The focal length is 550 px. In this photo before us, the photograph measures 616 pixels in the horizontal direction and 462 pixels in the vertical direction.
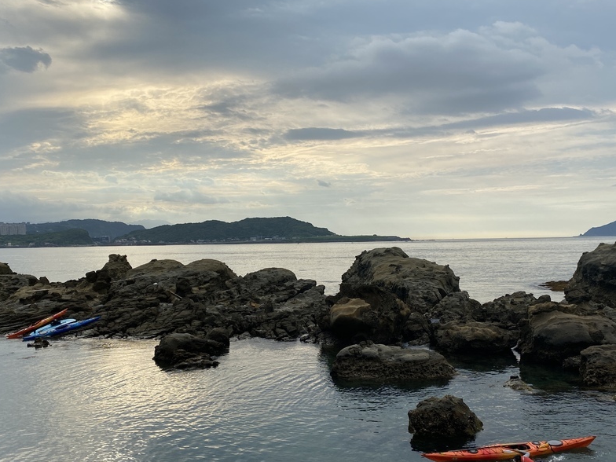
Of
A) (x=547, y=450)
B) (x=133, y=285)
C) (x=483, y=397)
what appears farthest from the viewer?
(x=133, y=285)

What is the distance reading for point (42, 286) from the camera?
76.9 m

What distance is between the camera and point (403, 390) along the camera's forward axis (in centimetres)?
3400

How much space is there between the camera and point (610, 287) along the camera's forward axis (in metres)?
66.8

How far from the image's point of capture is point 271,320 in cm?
5749

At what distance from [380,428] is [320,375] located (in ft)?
37.9

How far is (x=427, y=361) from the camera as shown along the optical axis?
37.4 metres

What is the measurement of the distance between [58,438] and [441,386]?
22.3 metres

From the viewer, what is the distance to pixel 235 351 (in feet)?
158

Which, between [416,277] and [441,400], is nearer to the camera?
[441,400]

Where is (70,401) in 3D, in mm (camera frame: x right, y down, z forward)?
(-14520, 10441, 33548)

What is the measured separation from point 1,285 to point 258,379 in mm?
59667

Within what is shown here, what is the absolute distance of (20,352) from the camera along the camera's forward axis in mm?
49830

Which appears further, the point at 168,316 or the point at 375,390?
the point at 168,316

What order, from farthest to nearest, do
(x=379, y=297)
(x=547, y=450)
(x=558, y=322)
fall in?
(x=379, y=297)
(x=558, y=322)
(x=547, y=450)

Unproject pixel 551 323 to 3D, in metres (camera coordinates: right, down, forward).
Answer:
(18.25, 6.96, 40.34)

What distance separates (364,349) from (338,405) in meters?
8.16

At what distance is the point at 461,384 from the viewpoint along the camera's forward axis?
34.9 meters

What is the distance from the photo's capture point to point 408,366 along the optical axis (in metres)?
37.3

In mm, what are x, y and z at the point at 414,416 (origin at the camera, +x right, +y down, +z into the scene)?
(5120, 8951, 25835)

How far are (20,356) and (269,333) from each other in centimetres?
2212

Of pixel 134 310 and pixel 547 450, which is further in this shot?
pixel 134 310

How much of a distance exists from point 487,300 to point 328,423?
55.1m
